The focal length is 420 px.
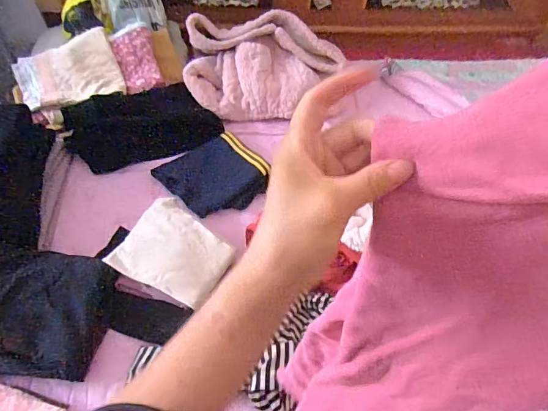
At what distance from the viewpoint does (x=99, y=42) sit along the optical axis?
1357mm

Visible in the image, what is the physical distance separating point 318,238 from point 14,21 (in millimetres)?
1731

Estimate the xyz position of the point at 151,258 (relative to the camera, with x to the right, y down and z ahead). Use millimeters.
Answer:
(-283, 123, 964)

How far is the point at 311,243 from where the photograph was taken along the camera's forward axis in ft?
0.795

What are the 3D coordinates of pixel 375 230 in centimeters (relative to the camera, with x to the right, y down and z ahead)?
(7.1, 1.8, 29.0)

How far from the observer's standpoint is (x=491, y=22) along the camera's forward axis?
160.4cm

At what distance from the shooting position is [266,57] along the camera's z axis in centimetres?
138.0

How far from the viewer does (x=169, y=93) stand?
1397 millimetres

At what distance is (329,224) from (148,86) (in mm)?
1277

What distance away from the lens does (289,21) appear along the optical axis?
4.435ft

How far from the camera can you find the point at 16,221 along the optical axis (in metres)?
1.012

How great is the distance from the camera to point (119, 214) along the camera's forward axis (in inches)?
46.01

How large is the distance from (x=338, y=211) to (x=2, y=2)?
1.742 meters

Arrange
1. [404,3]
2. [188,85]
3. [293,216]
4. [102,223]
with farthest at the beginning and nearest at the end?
[404,3], [188,85], [102,223], [293,216]

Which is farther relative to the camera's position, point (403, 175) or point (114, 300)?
point (114, 300)

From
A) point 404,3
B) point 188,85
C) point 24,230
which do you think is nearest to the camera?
point 24,230

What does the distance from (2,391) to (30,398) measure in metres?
0.062

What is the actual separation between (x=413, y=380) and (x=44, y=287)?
79.4 cm

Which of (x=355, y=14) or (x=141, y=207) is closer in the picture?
(x=141, y=207)

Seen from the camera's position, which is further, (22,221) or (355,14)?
(355,14)

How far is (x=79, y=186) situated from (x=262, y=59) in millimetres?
674

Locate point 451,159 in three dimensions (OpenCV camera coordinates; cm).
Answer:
(10.0, -2.6, 23.3)

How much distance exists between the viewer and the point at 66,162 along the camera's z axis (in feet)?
4.030
